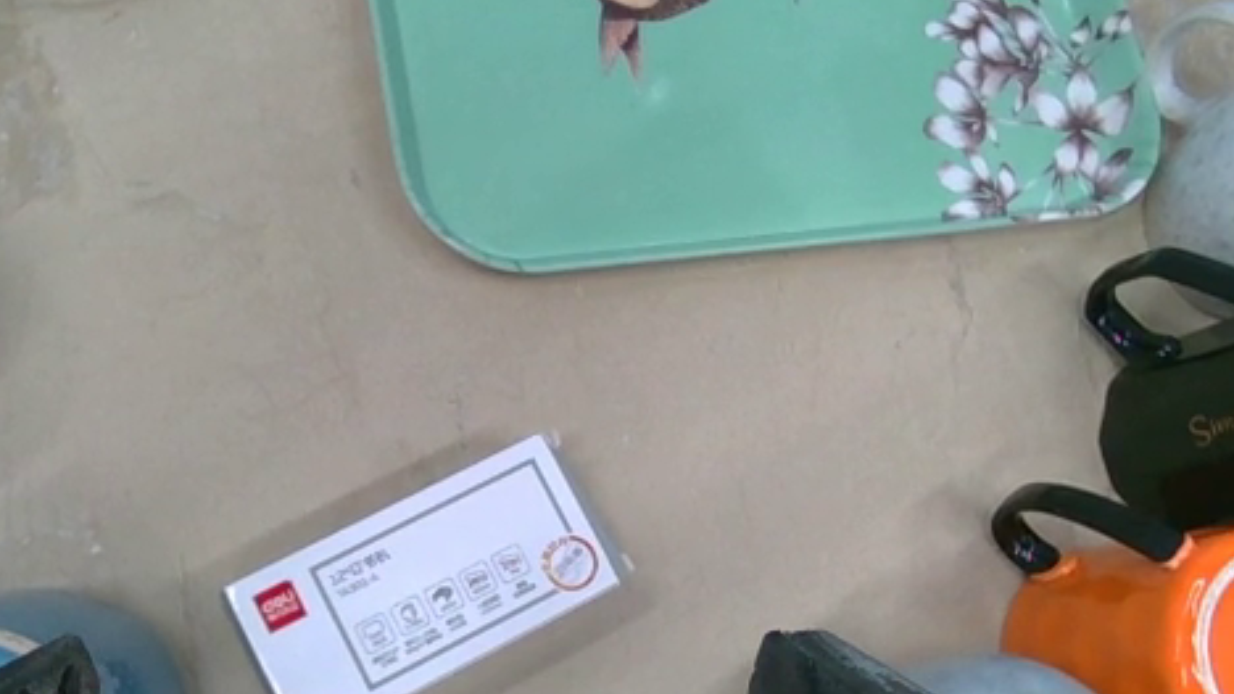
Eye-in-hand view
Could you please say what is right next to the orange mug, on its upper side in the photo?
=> A black mug with a black handle is right next to the orange mug.
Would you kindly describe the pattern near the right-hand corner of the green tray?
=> It has a pattern of white flowers with dark purplish-brown shading.
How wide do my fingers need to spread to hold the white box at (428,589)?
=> Roughly 5.5 centimetres.
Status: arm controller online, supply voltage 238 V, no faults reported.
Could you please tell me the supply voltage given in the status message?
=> The supply voltage is 238 V.
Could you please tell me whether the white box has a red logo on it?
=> Yes, it does.
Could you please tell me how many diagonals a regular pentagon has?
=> Five diagonals.
